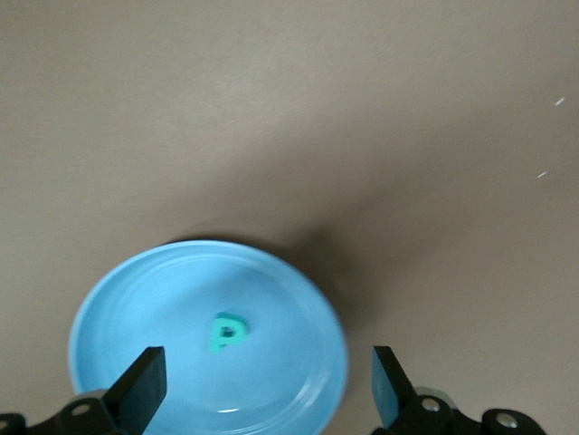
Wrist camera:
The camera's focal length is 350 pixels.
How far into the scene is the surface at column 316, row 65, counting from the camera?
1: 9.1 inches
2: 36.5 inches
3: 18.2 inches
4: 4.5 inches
1
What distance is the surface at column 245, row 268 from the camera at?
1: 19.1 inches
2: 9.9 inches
2
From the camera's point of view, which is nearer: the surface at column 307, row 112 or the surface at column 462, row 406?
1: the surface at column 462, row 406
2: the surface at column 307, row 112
2
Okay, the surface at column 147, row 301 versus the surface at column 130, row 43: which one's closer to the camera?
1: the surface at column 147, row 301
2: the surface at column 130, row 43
2
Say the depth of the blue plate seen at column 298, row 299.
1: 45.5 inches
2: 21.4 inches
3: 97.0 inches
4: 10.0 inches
4
